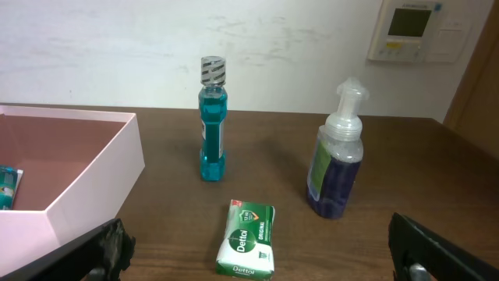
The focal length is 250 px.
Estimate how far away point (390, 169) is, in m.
0.45
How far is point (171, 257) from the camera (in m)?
0.27
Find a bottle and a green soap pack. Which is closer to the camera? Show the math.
Bottle: pixel (338, 153), depth: about 29.4 cm
Green soap pack: pixel (245, 257), depth: about 24.2 cm
Depths: 24.2 < 29.4
Answer: green soap pack
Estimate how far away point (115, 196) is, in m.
0.31
